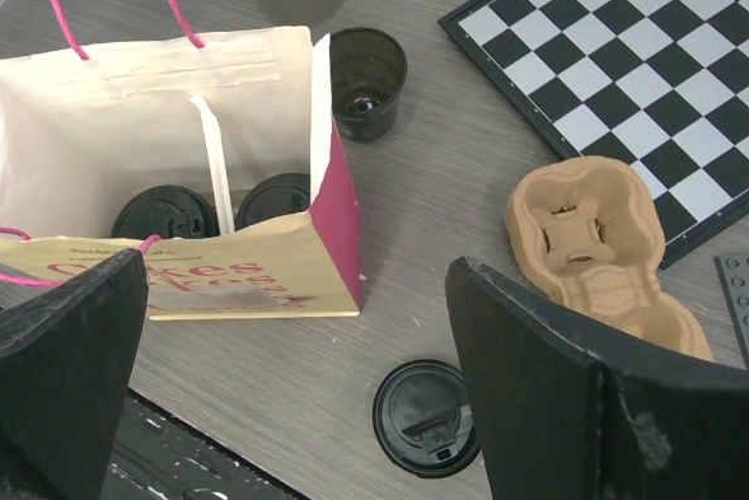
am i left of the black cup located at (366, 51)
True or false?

True.

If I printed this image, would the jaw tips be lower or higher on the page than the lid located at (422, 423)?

Higher.

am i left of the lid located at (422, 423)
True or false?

True.

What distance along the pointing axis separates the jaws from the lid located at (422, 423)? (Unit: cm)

7.0cm.

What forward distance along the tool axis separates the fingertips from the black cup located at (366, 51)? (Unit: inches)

14.1in.

